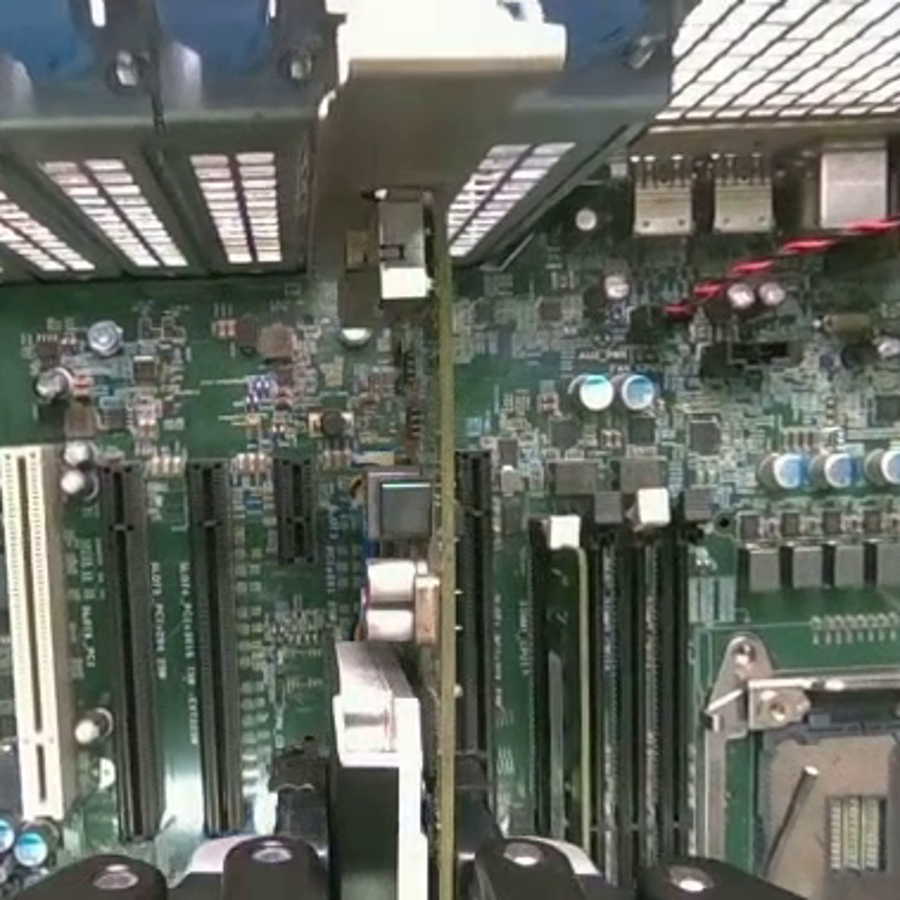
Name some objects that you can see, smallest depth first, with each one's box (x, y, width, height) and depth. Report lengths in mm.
1. white PCI slot: [0, 446, 76, 373], 207 mm
2. black PCIe slot: [102, 463, 62, 378], 213 mm
3. black PCIe slot: [273, 456, 45, 109], 215 mm
4. blue capacitor: [758, 454, 52, 38], 217 mm
5. blue capacitor: [617, 375, 41, 36], 218 mm
6. black PCIe slot: [185, 461, 60, 375], 219 mm
7. black PCIe slot: [653, 525, 40, 337], 220 mm
8. black PCIe slot: [456, 451, 40, 309], 221 mm
9. black PCIe slot: [610, 537, 41, 349], 225 mm

